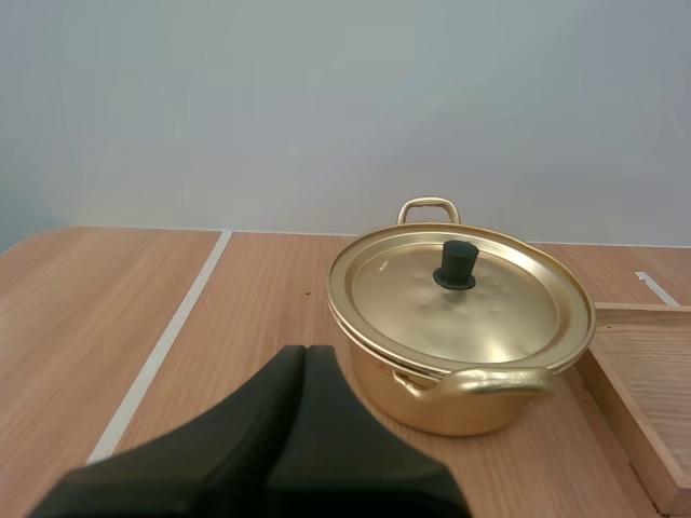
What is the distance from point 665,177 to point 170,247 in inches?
21.04

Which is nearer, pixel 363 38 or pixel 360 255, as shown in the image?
pixel 360 255

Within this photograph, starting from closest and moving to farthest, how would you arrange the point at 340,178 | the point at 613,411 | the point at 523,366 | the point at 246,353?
the point at 523,366, the point at 613,411, the point at 246,353, the point at 340,178

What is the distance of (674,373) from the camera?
0.30m

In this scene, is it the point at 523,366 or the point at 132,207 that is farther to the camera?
the point at 132,207

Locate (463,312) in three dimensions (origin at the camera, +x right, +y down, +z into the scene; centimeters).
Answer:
(6.6, 3.2, 25.0)

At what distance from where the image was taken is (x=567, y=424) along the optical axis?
0.890ft

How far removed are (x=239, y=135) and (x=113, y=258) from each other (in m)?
0.18

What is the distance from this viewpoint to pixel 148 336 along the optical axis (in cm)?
33.1

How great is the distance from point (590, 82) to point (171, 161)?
0.42 meters

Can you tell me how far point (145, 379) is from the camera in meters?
0.29

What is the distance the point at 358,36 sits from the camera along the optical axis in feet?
1.23

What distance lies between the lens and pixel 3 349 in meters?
0.31

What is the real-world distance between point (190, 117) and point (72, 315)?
215mm

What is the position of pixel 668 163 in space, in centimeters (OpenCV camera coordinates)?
(32.8, -9.8, 43.1)

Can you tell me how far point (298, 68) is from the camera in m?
0.39

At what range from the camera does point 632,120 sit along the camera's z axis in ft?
1.34

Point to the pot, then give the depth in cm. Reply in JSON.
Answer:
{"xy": [459, 336], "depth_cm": 23.7}
